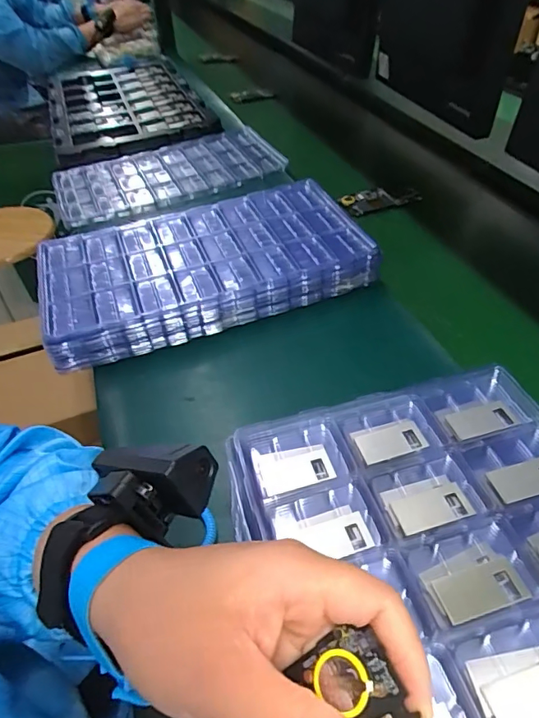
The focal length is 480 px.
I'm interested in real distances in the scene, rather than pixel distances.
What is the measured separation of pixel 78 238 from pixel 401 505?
520 millimetres

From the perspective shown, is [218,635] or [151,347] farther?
[151,347]

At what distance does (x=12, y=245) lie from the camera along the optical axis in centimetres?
120.4

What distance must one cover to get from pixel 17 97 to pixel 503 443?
5.385 ft

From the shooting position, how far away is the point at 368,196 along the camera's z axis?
770 millimetres

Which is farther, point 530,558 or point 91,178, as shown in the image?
point 91,178

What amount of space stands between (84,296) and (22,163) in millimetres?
924

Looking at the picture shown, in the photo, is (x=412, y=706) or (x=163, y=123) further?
(x=163, y=123)

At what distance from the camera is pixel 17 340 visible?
3.401ft

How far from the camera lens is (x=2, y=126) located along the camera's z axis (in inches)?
53.37

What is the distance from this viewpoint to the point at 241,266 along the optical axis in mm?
580

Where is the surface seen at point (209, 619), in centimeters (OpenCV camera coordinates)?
(-2.1, 9.1, 16.9)

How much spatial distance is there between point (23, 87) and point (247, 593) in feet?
5.437

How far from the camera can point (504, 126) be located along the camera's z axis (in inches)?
31.71

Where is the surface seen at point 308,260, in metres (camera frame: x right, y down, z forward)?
(0.047, -0.119, 0.583)

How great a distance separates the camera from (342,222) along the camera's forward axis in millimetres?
624

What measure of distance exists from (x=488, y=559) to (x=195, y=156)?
0.817m

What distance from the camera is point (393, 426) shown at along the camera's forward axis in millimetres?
320

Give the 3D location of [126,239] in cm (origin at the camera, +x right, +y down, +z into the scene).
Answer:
(-18.7, -15.7, 63.2)

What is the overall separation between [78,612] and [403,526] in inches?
6.71

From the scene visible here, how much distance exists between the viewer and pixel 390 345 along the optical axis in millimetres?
576

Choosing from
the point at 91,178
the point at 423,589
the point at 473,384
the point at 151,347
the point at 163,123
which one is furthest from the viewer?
the point at 163,123

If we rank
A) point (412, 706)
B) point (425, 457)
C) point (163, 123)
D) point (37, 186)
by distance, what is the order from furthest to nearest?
point (37, 186) → point (163, 123) → point (425, 457) → point (412, 706)
